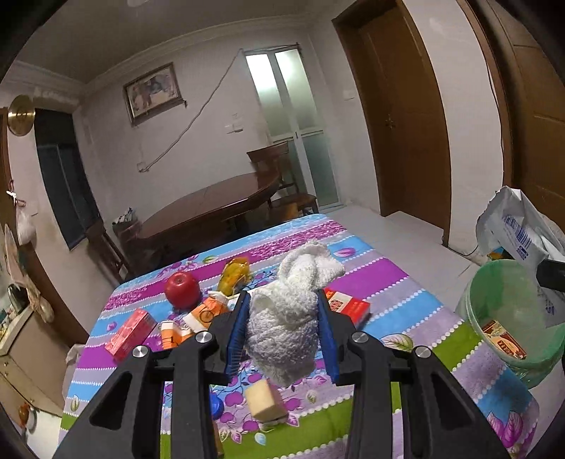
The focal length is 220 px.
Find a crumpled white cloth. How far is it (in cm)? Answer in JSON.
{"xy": [293, 311], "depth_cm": 9.9}
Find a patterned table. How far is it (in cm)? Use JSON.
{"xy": [406, 293], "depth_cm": 28.0}
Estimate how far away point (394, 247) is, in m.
1.42
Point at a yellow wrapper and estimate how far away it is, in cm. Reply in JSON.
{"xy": [233, 275], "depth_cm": 39.1}
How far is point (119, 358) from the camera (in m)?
0.26
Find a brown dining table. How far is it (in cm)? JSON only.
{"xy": [212, 208], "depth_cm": 104.0}
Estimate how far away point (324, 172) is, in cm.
223.8
